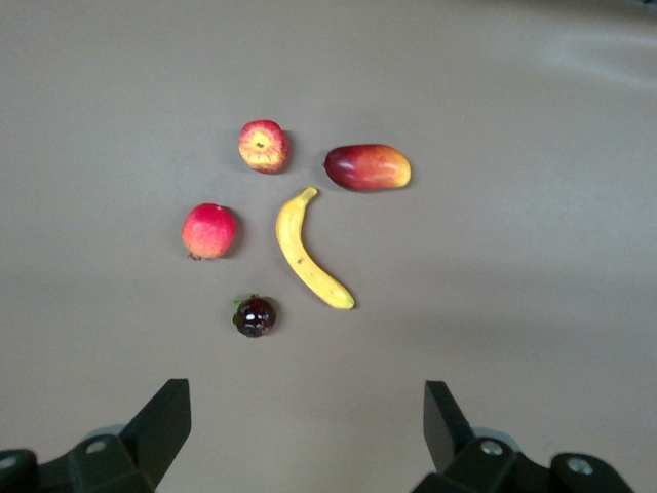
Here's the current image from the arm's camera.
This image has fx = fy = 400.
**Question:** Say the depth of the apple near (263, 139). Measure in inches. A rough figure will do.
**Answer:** 21

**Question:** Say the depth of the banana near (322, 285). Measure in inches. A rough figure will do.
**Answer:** 23

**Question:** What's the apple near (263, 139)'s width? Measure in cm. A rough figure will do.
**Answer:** 7

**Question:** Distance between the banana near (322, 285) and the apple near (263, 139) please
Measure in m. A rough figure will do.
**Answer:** 0.22

